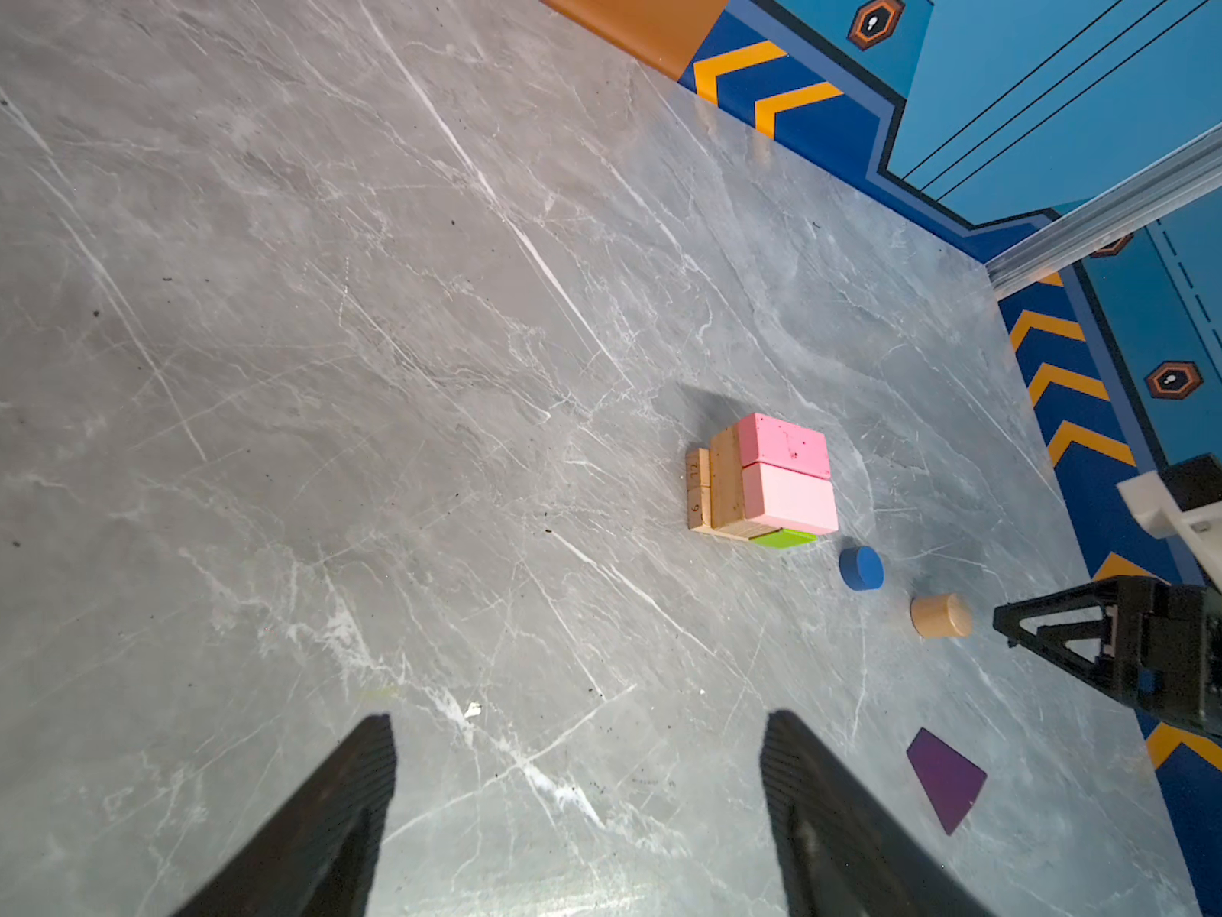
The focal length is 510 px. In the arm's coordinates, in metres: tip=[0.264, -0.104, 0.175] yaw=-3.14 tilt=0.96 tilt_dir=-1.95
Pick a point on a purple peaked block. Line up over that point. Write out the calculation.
Purple peaked block: at (953, 778)
Where the gripper would land: (402, 709)
Offset right in the picture ≈ 0.362 m
Offset up in the picture ≈ -0.048 m
Picture right, in the arm's axes = (cos(yaw), sin(yaw)) = (cos(-3.14), sin(-3.14)) = (-1.000, -0.002)
Picture up, in the arm's axes = (-sin(yaw), cos(yaw)) = (0.002, -1.000)
Move = offset right × picture right + offset up × picture up = 0.362 × (-1.000, -0.002) + (-0.048) × (0.002, -1.000) = (-0.362, 0.047) m
Goal = tip + move = (0.264, -0.104) + (-0.362, 0.047) = (-0.098, -0.057) m
Length of the move = √((-0.362)² + 0.047²) = 0.365 m
Already lined up (within 0.02 m)? 0.365 ≥ 0.02, so no
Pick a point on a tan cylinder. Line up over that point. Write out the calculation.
Tan cylinder: at (938, 613)
Where the gripper would land: (402, 709)
Offset right in the picture ≈ 0.386 m
Offset up in the picture ≈ 0.053 m
Picture right, in the arm's axes = (cos(yaw), sin(yaw)) = (cos(-3.14), sin(-3.14)) = (-1.000, -0.002)
Picture up, in the arm's axes = (-sin(yaw), cos(yaw)) = (0.002, -1.000)
Move = offset right × picture right + offset up × picture up = 0.386 × (-1.000, -0.002) + 0.053 × (0.002, -1.000) = (-0.386, -0.054) m
Goal = tip + move = (0.264, -0.104) + (-0.386, -0.054) = (-0.122, -0.158) m
Length of the move = √((-0.386)² + (-0.054)²) = 0.390 m
Already lined up (within 0.02 m)? 0.390 ≥ 0.02, so no
